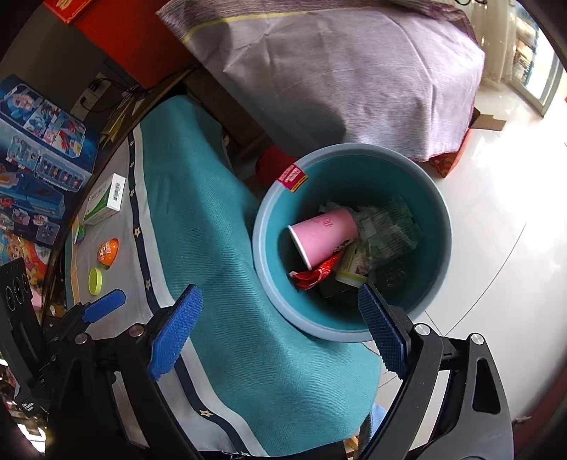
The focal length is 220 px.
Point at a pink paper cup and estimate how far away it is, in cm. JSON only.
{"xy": [315, 237], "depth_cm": 28.3}
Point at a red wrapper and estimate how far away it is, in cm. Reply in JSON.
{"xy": [308, 278], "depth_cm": 28.3}
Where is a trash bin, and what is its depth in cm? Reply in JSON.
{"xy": [349, 174], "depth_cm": 28.9}
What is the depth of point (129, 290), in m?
0.254
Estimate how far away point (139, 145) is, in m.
0.371
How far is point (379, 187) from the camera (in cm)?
28.4
